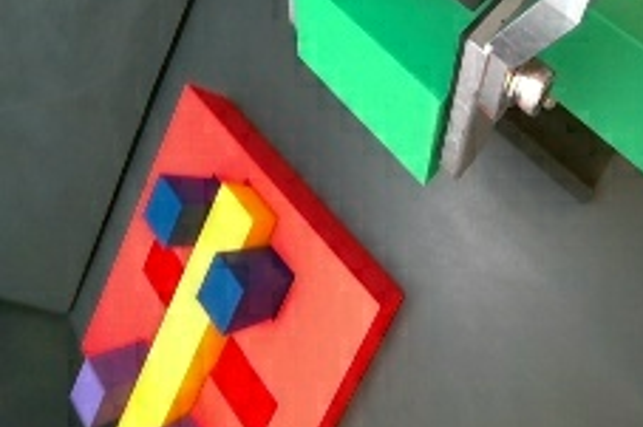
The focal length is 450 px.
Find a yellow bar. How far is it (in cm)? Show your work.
Position in the image: (188, 349)
Opposite edges: (165, 314), (222, 339)
Span in pixels = √((222 − 165)² + (339 − 314)²) = 62 px
Real span ≈ 4.7 cm
Distance = focal length × real span / span in pixels = 450 × 4.7 / 62 = 34.1 cm
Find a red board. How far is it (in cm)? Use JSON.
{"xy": [338, 309], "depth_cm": 31.8}
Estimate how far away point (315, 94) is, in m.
0.40
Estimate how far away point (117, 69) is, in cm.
46.8
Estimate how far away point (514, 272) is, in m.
0.32
